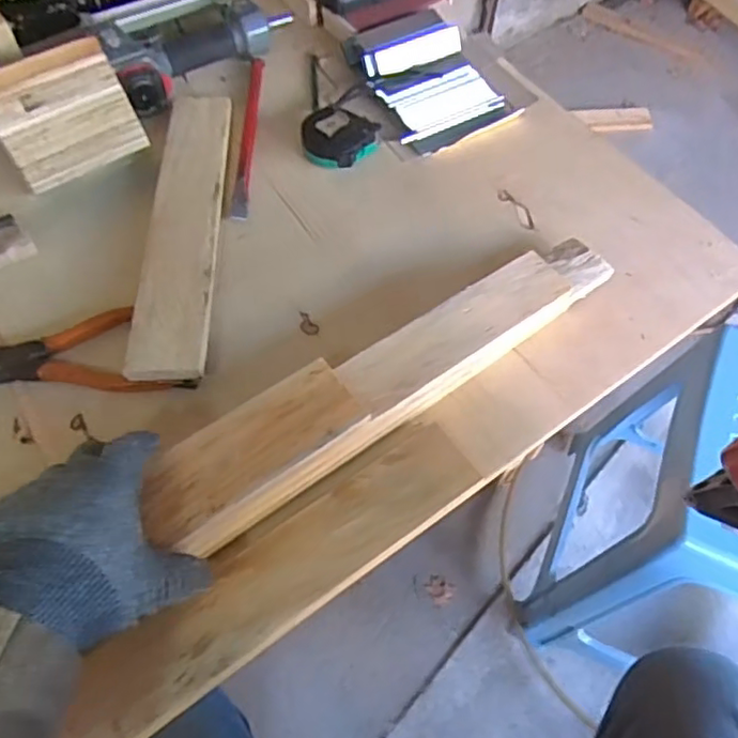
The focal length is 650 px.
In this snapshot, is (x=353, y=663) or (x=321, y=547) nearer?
(x=321, y=547)

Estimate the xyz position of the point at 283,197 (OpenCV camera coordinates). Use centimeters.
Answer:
(-8.6, -17.3, 65.6)

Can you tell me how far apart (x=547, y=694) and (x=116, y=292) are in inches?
32.67

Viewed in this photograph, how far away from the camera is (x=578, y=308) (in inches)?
24.05

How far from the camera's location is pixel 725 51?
1688mm

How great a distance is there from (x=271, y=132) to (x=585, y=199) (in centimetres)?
33.8

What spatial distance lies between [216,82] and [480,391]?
484 millimetres

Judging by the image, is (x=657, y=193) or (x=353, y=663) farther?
(x=353, y=663)

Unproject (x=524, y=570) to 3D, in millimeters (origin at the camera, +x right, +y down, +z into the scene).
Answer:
(256, 332, 1076)

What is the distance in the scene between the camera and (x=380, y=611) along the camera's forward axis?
3.454ft

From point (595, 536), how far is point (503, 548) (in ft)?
0.502

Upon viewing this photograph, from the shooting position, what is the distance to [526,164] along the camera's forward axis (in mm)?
687

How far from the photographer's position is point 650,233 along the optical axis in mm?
660

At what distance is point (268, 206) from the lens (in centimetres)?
64.9

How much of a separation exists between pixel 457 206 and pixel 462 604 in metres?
0.679

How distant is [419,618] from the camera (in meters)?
1.047

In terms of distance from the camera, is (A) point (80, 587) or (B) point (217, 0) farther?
(B) point (217, 0)

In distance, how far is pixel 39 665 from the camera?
0.295m

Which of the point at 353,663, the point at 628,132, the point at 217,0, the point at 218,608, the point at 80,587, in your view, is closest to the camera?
the point at 80,587

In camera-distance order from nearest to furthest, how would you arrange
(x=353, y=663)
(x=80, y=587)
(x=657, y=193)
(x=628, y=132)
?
(x=80, y=587), (x=657, y=193), (x=353, y=663), (x=628, y=132)

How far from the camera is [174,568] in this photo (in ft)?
1.290

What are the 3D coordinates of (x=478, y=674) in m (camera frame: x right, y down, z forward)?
(0.169, 0.471, 1.006)

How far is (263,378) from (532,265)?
253 millimetres
